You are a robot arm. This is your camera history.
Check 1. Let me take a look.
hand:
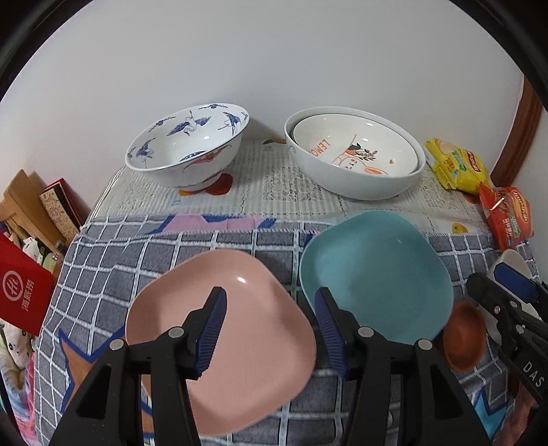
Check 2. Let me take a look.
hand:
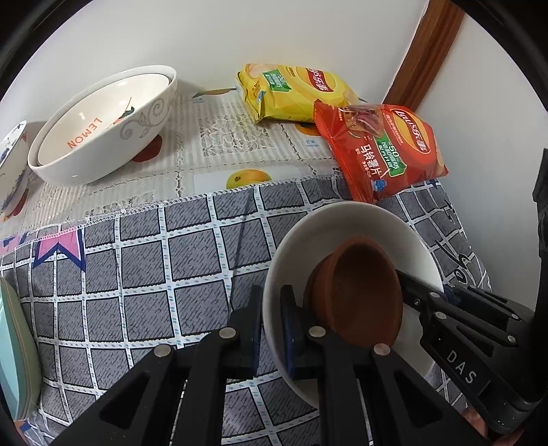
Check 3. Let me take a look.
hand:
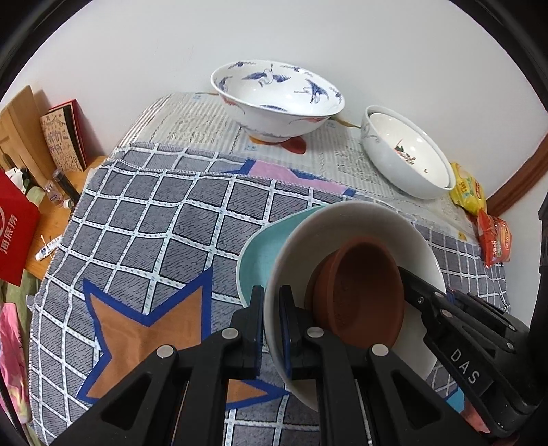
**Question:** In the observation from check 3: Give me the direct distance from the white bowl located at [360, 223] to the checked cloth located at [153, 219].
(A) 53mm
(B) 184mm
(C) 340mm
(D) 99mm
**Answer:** B

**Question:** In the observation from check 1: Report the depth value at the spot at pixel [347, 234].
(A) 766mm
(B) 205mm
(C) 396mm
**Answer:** B

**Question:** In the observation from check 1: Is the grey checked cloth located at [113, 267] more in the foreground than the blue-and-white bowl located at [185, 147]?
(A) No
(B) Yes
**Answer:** B

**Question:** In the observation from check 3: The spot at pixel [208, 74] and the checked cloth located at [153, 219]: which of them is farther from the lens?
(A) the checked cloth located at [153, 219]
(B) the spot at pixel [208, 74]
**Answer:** B

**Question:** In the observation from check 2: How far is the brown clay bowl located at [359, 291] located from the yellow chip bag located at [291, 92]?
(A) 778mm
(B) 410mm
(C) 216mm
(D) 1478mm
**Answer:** C

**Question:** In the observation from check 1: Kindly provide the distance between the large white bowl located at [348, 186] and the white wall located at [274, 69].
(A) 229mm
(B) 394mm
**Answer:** A

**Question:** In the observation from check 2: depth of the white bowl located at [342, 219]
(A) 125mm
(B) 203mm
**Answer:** A

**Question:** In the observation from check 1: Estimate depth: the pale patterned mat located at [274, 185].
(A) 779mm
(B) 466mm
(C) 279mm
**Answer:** C

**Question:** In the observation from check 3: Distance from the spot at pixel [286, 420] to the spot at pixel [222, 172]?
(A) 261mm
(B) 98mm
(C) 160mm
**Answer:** A

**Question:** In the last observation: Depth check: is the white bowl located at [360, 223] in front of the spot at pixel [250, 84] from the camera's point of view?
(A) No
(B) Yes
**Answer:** B

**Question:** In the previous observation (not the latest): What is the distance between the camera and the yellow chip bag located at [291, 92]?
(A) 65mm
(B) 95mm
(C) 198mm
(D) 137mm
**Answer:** C

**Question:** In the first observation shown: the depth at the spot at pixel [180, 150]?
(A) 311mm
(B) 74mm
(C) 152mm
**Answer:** A

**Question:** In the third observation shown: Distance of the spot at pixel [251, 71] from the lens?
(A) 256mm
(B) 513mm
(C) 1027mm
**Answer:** A

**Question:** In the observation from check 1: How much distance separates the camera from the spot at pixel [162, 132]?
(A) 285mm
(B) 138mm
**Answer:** A

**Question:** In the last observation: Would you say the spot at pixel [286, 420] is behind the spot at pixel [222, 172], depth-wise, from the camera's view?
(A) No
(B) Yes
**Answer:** A

